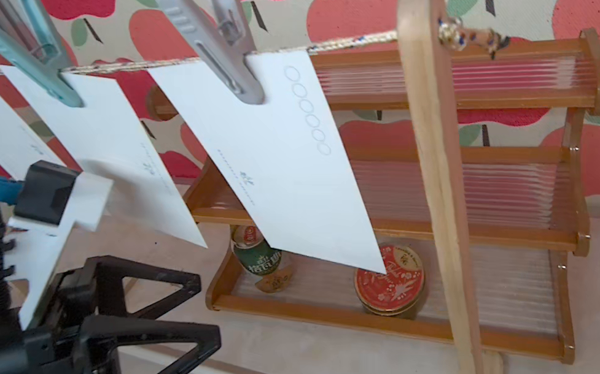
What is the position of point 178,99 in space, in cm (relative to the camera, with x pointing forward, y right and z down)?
(22.9, -6.3, -4.4)

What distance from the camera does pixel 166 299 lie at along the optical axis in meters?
0.374

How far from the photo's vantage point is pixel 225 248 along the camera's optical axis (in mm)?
751

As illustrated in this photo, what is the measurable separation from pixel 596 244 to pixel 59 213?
2.067ft

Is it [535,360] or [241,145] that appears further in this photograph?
[535,360]

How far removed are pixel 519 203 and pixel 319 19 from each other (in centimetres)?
37.3

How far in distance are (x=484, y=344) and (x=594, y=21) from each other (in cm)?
39.8

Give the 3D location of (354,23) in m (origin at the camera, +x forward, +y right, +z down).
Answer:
(0.591, 0.083, -0.224)

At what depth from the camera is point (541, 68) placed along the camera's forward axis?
1.265 ft

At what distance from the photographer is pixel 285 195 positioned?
250 millimetres

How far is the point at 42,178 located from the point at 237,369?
1.251ft

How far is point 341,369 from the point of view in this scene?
53.5cm

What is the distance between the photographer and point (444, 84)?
14.6 cm

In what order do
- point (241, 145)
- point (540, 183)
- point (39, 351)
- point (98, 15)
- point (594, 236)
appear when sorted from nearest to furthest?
point (241, 145) → point (39, 351) → point (540, 183) → point (594, 236) → point (98, 15)

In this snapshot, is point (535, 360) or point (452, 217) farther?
point (535, 360)

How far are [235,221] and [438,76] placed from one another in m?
0.433

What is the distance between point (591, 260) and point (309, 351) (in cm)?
40.5

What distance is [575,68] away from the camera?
0.362 m

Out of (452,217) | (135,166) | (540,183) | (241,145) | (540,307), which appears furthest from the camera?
(540,307)

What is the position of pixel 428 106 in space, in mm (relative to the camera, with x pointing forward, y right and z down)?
(148, 49, -28)

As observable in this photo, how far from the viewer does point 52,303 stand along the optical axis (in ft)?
0.978

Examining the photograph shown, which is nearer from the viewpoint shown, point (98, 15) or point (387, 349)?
point (387, 349)

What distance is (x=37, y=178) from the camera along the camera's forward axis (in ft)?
0.948
